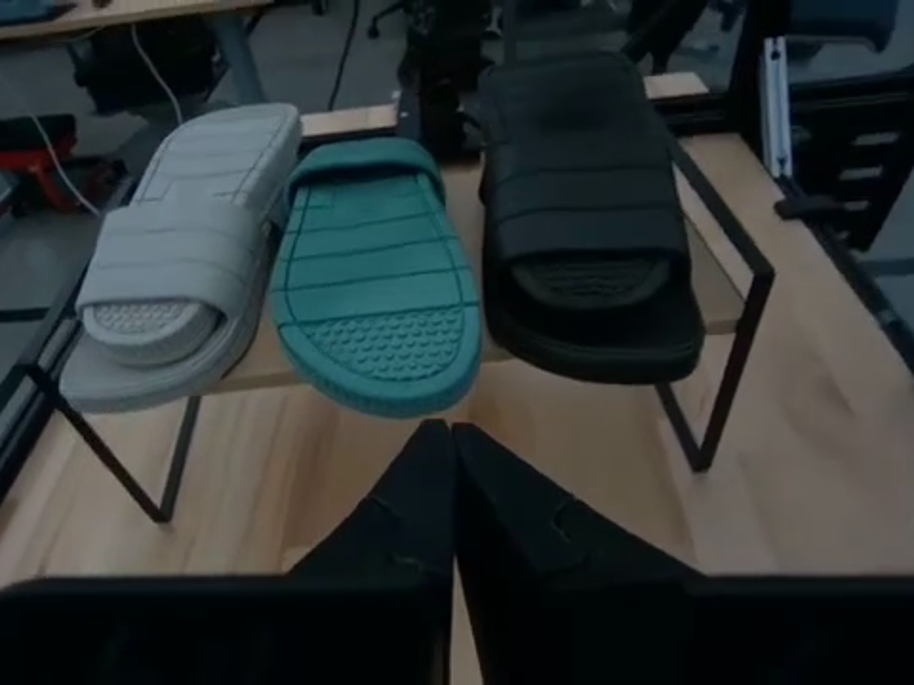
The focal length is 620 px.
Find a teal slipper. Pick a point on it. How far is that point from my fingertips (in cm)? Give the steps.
Where the fingertips would meet: pixel (450, 455), depth ≈ 11.0 cm
Teal slipper: pixel (374, 288), depth ≈ 31.4 cm
Forward = object depth - fingertip depth = 31.4 - 11.0 = 20.4 cm
Right of the fingertips ≈ -2.0 cm
Down from the fingertips ≈ -4.9 cm
Straight-line distance = √(forward² + right² + down²) = √(20.4² + (-2.0)² + (-4.9)²) = 21.1 cm
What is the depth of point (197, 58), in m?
2.617
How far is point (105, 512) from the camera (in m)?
0.498
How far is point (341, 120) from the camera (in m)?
0.920
